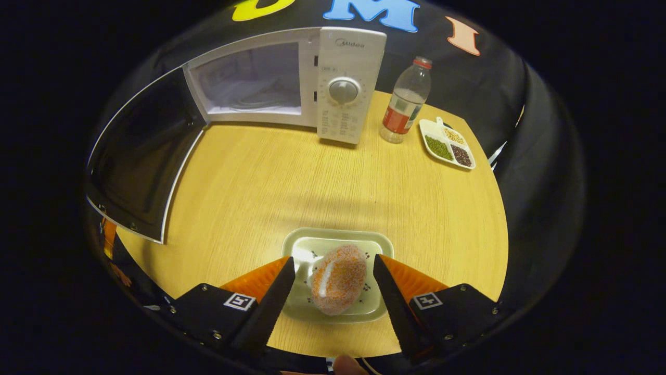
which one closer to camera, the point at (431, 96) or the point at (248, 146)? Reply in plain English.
Checking the point at (431, 96) against the point at (248, 146), the one with less depth is the point at (248, 146).

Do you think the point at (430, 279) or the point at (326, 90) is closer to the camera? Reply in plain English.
The nearer to the camera, of the point at (430, 279) and the point at (326, 90), is the point at (430, 279).

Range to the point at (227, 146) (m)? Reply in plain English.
The point at (227, 146) lies at roughly 0.290 m from the camera.

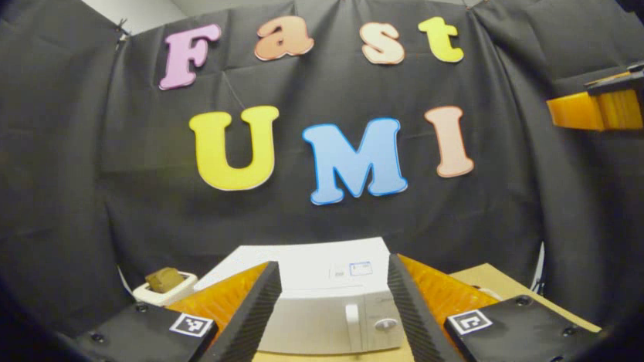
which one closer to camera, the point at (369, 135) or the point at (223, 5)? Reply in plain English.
Checking the point at (369, 135) against the point at (223, 5), the one with less depth is the point at (369, 135).

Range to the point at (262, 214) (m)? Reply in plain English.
The point at (262, 214) lies at roughly 0.858 m from the camera.

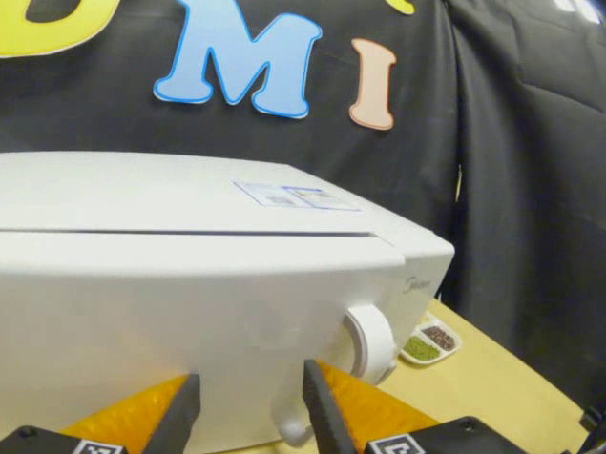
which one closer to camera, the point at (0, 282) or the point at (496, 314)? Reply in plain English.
Checking the point at (0, 282) against the point at (496, 314), the one with less depth is the point at (0, 282).

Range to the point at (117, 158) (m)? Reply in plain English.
The point at (117, 158) lies at roughly 0.270 m from the camera.

